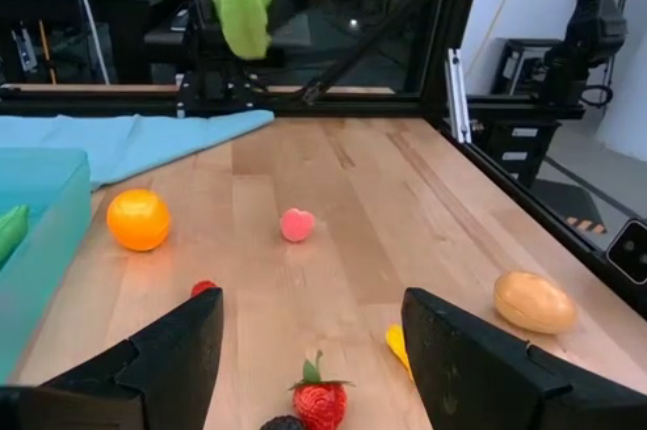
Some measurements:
Work out how much the end effector should move sideways and vertically to point at the strawberry at pixel (x=320, y=400). Measure in m. Right: 0.015 m and down: 0.117 m.
